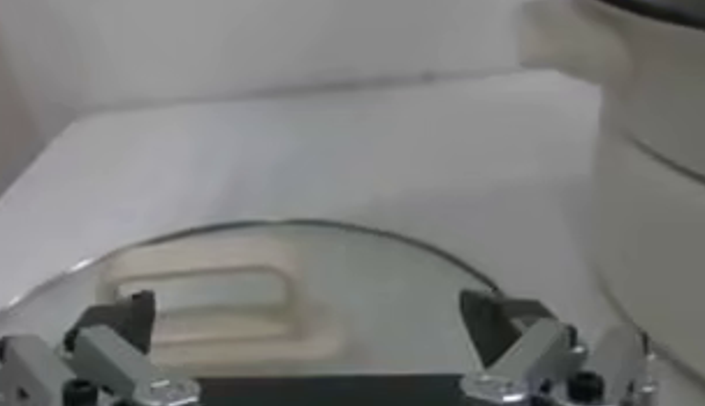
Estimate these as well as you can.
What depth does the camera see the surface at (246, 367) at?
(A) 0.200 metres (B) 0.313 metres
B
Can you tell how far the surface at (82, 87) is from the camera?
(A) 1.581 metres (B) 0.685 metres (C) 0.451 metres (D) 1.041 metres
B
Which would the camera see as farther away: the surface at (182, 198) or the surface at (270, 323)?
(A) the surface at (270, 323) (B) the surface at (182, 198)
B
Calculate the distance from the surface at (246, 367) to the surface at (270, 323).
0.020 metres.
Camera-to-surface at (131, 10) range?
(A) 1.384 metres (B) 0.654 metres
B
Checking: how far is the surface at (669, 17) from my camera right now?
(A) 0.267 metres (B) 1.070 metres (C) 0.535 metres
A
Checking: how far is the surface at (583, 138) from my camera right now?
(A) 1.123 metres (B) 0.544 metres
B
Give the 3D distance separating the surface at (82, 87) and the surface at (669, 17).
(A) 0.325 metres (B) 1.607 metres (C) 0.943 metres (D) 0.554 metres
D
